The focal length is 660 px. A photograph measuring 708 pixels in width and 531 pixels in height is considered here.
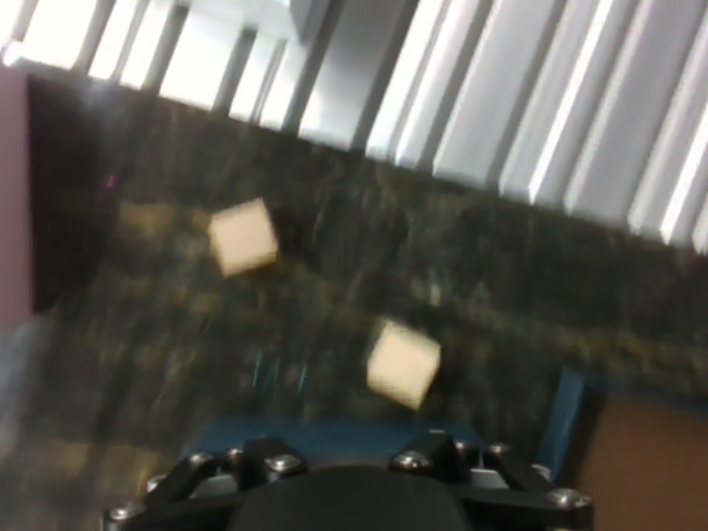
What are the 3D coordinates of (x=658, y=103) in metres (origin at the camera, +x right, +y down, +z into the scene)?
(0.172, -0.091, 0.376)

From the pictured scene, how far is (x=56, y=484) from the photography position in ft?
1.24

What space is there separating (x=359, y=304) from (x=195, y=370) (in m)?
0.10

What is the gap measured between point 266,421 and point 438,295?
4.76 inches

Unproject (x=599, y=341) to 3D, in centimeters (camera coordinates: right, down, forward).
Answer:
(13.9, 4.3, 37.8)

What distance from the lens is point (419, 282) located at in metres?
0.38

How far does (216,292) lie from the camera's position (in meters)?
0.38

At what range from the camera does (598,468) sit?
14.80 inches

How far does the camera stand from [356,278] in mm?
376

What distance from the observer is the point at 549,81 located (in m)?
0.38

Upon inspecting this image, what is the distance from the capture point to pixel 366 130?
374mm

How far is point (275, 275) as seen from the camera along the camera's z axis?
0.38 metres

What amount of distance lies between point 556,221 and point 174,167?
0.22 metres

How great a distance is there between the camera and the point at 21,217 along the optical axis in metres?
0.36

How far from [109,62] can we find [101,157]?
52 mm

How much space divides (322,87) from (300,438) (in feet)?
0.63

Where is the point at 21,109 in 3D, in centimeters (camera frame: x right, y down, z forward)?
(-18.0, -8.4, 36.4)

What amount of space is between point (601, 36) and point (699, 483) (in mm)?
258
